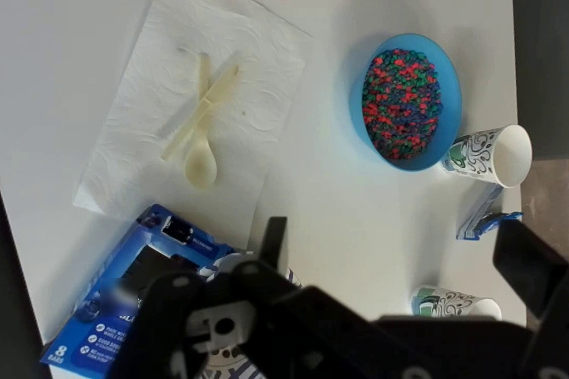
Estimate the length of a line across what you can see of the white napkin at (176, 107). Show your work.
Actual size ~ 17.8 cm
Endpoints: (118, 88), (277, 140)
Size in pixels = sqrt((277 - 118)**2 + (140 - 88)**2) = 167 px
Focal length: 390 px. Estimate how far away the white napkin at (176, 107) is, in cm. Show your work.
Depth = focal length * actual size / size in pixels = 390 * 17.8 / 167 = 41.6 cm
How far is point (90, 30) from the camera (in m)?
0.374
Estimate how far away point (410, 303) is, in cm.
61.3
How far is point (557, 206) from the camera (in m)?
2.210
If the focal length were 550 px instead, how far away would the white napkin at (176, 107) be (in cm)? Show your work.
Depth = focal length * actual size / size in pixels = 550 * 17.8 / 167 = 58.6 cm
